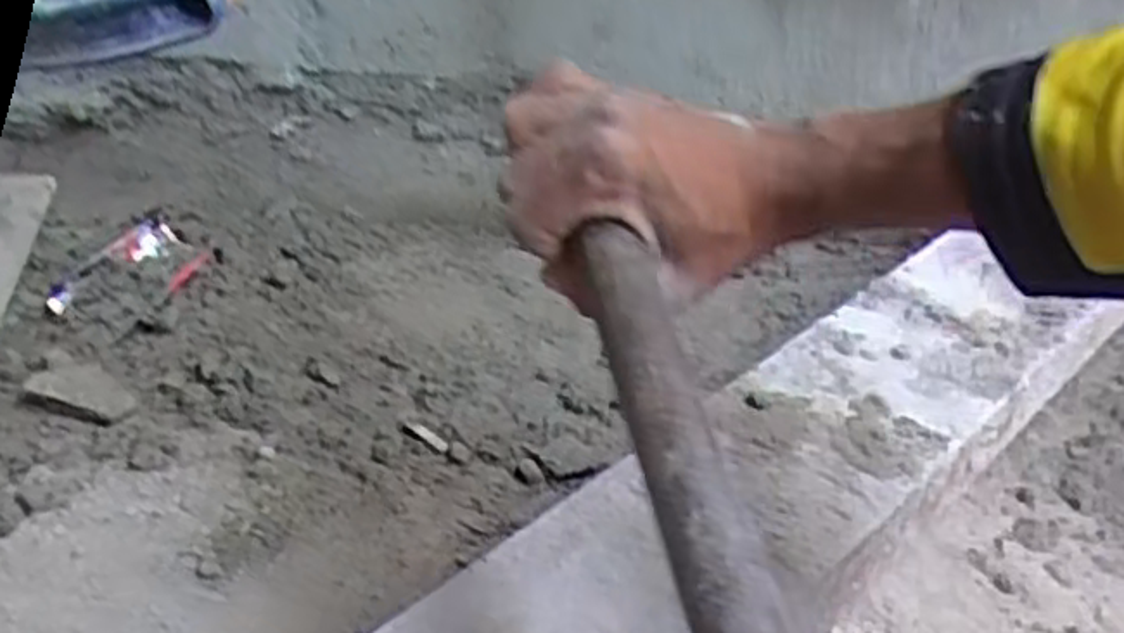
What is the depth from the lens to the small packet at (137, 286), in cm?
83.0
